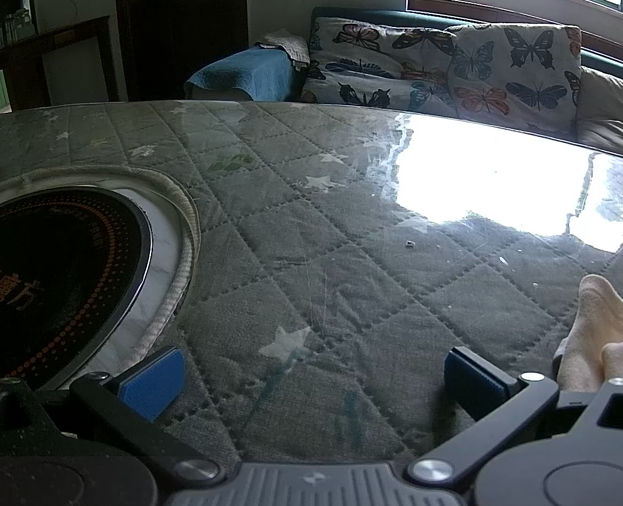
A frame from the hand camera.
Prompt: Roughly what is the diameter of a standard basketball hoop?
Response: About 46 cm (18 inches)

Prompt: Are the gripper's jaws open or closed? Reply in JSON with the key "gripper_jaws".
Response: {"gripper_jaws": "open"}

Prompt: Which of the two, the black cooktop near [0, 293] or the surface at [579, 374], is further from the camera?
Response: I think the black cooktop near [0, 293].

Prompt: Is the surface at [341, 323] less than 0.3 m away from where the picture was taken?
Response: yes

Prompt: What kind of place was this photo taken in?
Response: It was taken indoors, in what looks like a living room.

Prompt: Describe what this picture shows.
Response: A gripper with two open jaws is held over a table with a grey quilted-pattern cover, with a round black plate set into it on the left and a sofa with butterfly-print cushions behind.

